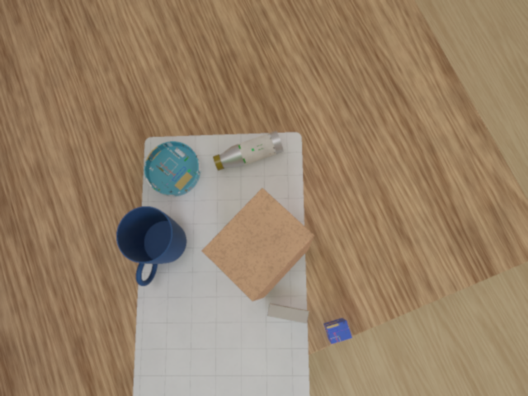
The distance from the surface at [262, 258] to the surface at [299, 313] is 232 millimetres.
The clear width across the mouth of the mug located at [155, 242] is 91 millimetres.
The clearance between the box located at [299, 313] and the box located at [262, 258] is 15 millimetres.
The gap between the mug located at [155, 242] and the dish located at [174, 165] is 45 millimetres.
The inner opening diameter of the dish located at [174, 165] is 102 millimetres.
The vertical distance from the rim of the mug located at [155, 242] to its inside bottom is 115 millimetres.
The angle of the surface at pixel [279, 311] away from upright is 90 deg.
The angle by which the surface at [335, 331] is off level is 0 deg.
